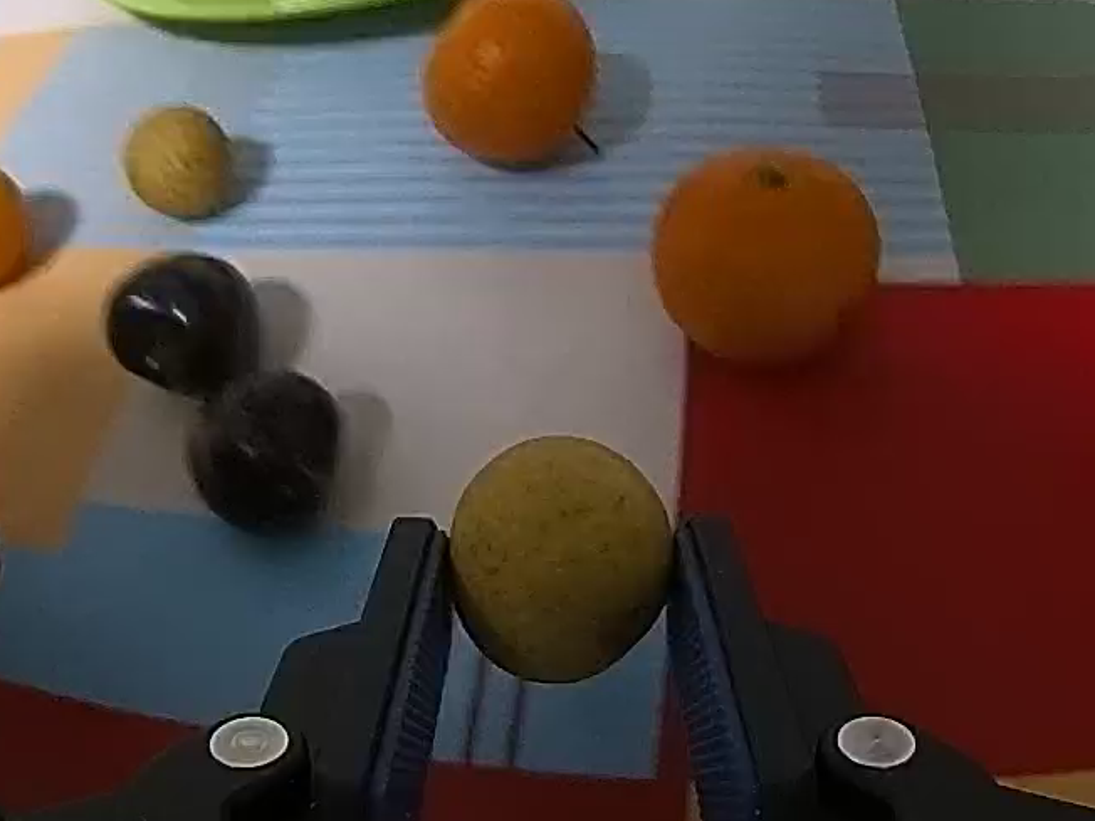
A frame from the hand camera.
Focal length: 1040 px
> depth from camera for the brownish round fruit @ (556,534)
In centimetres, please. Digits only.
10.6
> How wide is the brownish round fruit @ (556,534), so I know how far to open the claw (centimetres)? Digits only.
2.4
